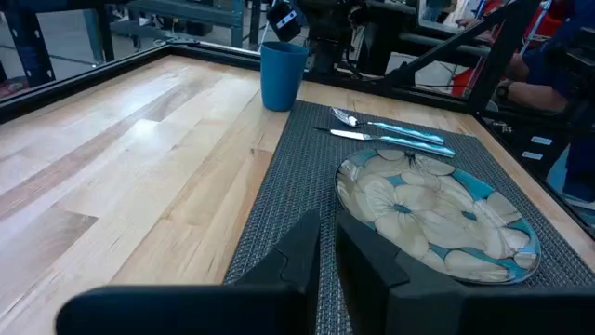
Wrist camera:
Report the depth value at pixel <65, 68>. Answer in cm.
The depth is 206.2 centimetres.
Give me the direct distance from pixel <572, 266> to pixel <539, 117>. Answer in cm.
roughly 55.1 centimetres
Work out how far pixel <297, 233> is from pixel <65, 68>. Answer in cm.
Estimated: 266.3 centimetres.
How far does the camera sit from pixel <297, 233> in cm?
Roughly 8.4 centimetres from the viewpoint.
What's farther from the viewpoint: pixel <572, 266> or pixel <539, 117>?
Pixel <539, 117>, by depth.
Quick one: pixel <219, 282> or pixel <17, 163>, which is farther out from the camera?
It's pixel <17, 163>.
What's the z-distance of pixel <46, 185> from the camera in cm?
28.9 centimetres from the camera.
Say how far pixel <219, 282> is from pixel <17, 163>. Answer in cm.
Estimated: 26.3 centimetres.
